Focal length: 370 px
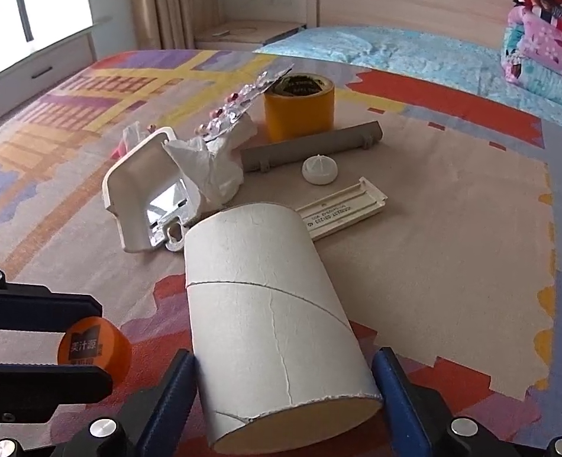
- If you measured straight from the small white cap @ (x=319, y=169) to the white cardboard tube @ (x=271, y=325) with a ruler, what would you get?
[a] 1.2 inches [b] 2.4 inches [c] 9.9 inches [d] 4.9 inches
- [d]
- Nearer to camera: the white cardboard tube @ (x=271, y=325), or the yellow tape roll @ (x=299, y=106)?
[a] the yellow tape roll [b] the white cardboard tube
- [b]
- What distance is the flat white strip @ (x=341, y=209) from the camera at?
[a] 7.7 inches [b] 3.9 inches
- [a]
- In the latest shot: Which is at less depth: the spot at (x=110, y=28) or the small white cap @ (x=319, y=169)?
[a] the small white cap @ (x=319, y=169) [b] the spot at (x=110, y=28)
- [a]
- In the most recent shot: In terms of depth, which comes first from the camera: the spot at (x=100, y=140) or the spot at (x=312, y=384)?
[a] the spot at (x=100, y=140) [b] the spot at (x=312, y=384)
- [b]
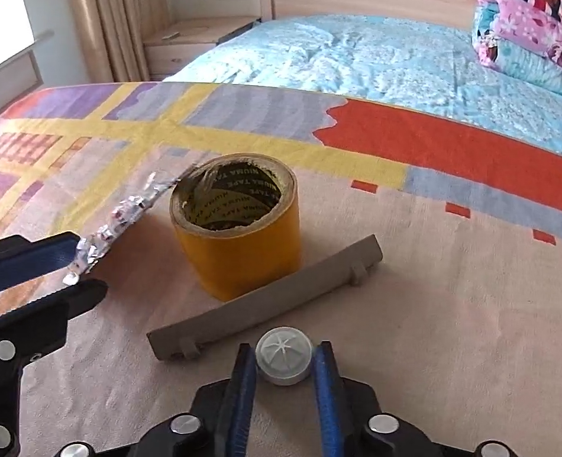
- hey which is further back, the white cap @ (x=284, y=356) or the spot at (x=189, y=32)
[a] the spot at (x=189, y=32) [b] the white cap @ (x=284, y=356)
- [a]
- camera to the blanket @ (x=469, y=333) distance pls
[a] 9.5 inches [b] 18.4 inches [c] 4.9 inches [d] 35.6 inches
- [c]
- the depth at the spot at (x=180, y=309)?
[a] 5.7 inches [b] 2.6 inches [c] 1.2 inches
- [a]
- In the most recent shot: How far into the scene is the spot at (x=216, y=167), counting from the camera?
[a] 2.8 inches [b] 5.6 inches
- [b]
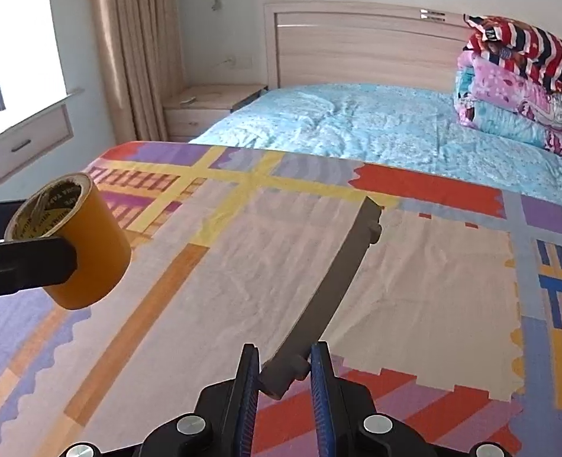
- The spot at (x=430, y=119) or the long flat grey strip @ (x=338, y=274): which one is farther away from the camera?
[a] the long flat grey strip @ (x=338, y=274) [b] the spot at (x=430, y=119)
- [b]
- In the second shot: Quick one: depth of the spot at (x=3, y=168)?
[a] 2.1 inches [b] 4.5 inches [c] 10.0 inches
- [c]
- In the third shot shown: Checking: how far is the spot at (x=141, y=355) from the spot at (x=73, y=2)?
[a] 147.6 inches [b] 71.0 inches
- [b]
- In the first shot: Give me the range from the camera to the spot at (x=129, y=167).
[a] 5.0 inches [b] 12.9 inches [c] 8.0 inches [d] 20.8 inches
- [c]
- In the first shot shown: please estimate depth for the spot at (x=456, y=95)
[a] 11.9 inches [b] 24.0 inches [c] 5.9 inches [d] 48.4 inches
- [a]
